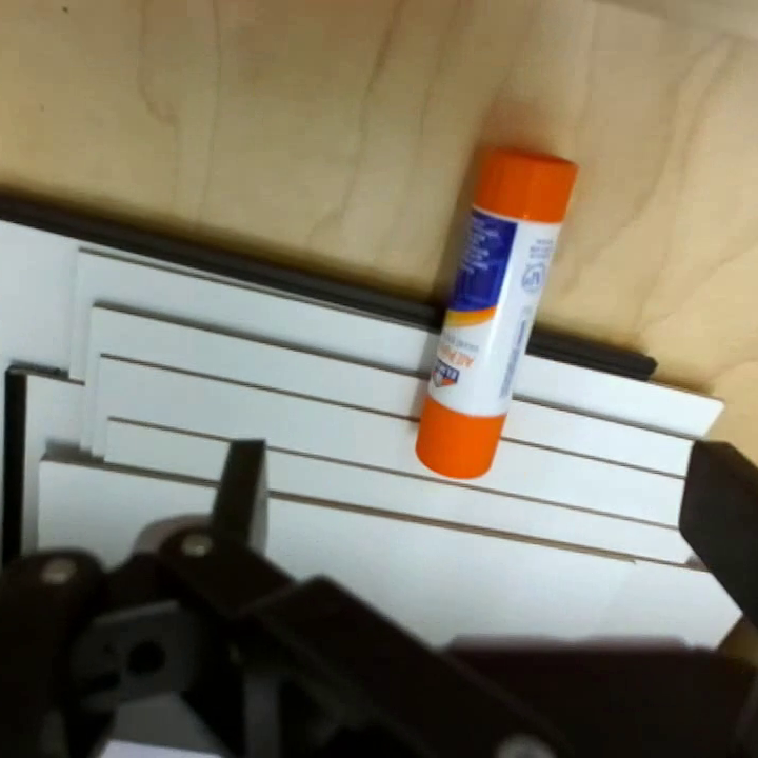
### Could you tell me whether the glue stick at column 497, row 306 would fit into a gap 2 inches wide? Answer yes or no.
yes

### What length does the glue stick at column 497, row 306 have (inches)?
4

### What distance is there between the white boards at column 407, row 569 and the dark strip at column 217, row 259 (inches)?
6

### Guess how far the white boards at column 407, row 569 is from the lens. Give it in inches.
12

